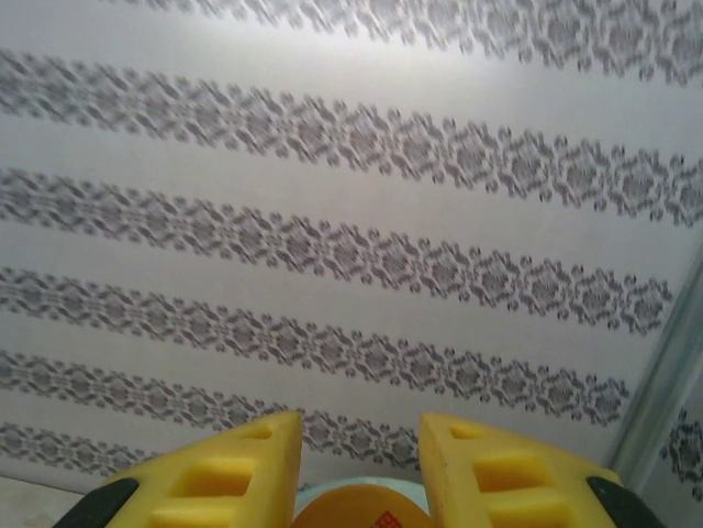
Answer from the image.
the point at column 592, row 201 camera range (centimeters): 47.0
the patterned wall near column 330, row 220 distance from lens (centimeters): 51.1
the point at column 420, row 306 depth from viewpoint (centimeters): 53.3
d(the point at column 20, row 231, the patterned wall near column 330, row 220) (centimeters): 40.8
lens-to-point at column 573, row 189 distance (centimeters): 46.9
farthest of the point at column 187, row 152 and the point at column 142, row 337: point at column 142, row 337
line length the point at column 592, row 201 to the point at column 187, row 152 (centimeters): 46.1
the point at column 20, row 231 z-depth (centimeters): 55.6
